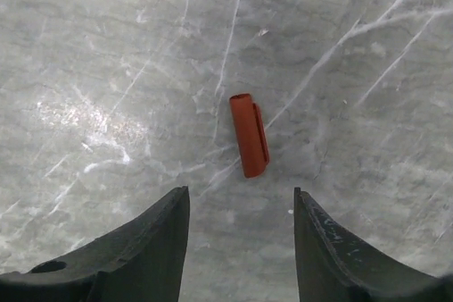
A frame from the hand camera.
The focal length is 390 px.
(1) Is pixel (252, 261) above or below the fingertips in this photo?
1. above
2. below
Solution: 2
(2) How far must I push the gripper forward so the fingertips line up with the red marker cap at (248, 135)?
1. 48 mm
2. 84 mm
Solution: 1
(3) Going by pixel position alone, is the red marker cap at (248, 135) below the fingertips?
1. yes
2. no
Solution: 2
